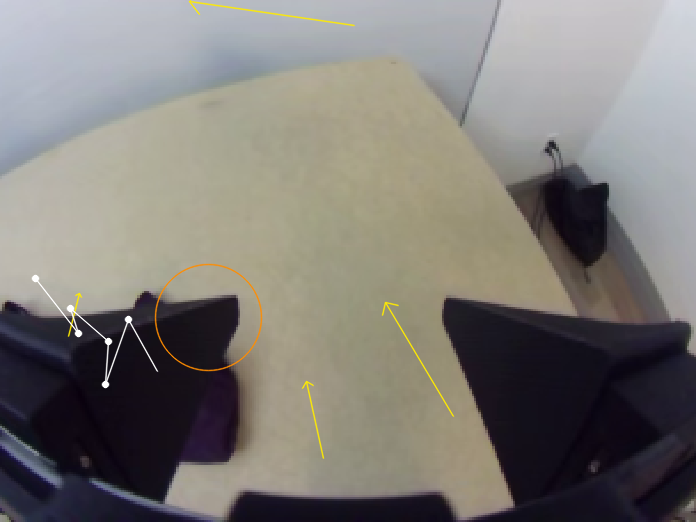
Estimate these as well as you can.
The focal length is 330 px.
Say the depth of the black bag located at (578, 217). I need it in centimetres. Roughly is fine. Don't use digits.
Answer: One hundred twenty centimetres
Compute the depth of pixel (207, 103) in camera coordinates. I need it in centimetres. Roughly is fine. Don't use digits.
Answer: Forty centimetres
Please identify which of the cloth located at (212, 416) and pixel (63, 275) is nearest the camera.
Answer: The cloth located at (212, 416)
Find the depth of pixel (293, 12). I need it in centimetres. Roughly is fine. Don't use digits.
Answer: Forty centimetres
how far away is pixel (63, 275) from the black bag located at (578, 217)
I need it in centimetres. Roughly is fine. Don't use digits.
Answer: One hundred sixty-three centimetres
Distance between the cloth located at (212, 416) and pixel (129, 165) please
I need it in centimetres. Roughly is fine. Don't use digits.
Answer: Thirty-three centimetres
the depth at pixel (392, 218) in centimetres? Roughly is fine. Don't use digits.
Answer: Thirty-three centimetres
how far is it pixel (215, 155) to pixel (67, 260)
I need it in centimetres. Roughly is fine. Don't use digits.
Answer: Twenty-three centimetres
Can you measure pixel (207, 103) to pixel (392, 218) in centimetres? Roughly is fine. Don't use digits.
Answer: Thirty-one centimetres
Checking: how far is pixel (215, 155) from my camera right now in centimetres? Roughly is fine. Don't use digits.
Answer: Thirty-six centimetres
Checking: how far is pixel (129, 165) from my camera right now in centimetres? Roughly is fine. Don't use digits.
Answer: Thirty-five centimetres
